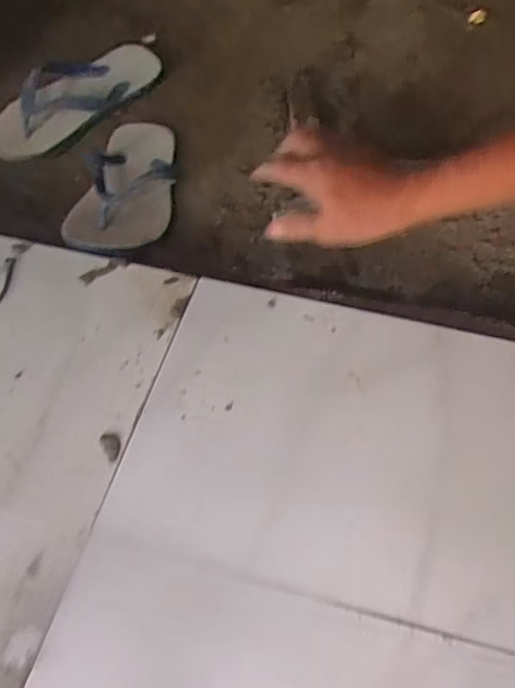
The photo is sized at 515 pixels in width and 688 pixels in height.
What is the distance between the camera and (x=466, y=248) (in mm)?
552

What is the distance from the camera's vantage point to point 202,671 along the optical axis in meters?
0.317

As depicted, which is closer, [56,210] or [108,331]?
[108,331]

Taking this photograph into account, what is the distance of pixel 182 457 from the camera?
0.384 meters

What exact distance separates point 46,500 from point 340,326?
270mm

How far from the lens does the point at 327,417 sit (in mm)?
402

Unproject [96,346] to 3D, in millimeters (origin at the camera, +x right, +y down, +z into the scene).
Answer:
(-140, 3, 446)

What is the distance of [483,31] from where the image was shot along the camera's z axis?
0.862 meters

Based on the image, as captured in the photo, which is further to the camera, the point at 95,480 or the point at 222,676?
the point at 95,480

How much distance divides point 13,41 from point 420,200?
0.848m

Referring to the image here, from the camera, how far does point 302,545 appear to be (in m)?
0.351

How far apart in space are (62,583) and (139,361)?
17.7 cm

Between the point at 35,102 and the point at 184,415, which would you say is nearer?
the point at 184,415

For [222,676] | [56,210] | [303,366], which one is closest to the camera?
[222,676]

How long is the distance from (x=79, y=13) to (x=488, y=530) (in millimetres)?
924

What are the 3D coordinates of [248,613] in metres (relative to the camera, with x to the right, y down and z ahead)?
(-0.006, 0.177, 0.331)

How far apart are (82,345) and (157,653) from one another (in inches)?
9.81

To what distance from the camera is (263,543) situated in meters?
0.351

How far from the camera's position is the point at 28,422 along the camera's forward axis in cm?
40.9

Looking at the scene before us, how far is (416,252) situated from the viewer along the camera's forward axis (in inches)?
21.83

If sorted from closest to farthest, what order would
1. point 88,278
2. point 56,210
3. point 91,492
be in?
1. point 91,492
2. point 88,278
3. point 56,210

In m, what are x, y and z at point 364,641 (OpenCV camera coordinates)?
(0.068, 0.189, 0.319)

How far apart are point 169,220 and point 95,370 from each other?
215mm
